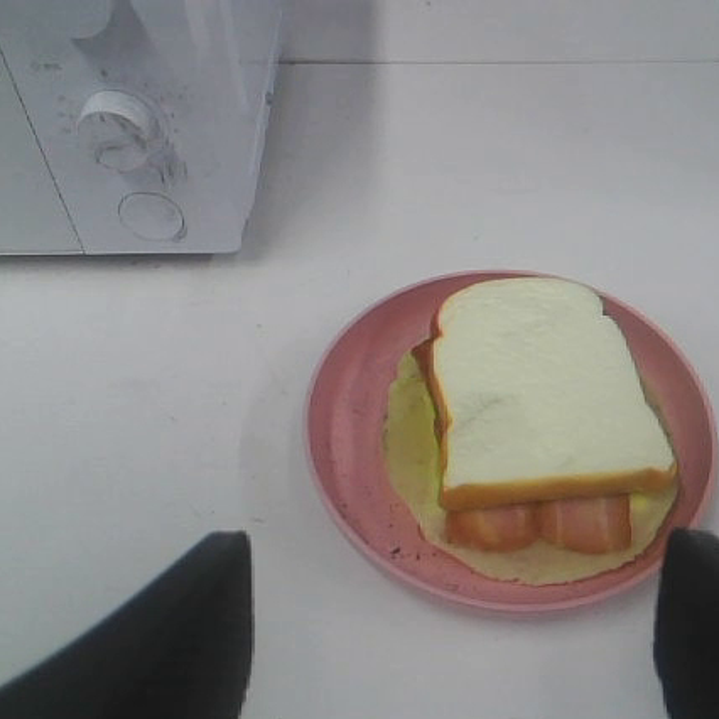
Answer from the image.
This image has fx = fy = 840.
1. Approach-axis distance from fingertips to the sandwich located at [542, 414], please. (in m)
0.26 meters more.
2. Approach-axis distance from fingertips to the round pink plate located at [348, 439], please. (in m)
0.30 meters more.
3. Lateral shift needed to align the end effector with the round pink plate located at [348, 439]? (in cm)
5 centimeters left to line up with the round pink plate located at [348, 439].
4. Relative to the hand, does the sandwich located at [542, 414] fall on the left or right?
The answer is right.
